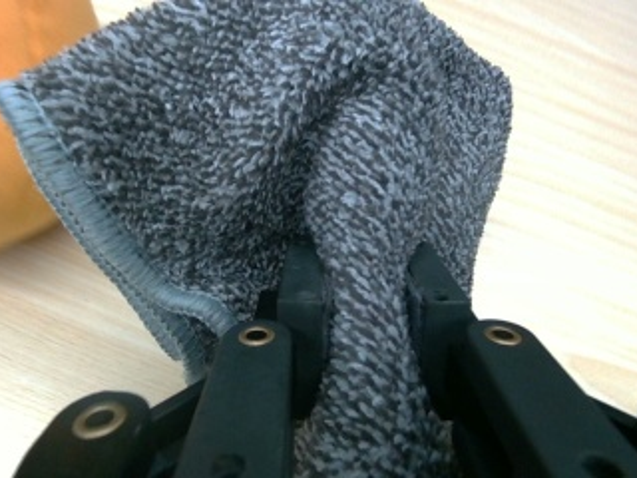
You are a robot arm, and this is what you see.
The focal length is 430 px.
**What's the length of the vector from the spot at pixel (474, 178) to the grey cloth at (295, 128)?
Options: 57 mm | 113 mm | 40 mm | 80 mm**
57 mm

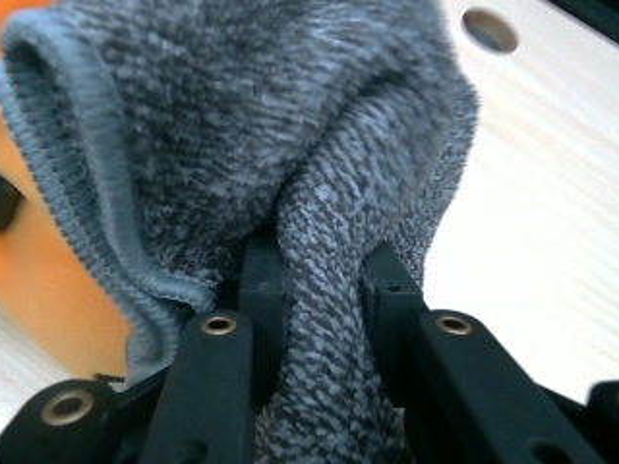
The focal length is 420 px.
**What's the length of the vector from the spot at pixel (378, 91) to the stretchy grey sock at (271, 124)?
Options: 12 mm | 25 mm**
25 mm

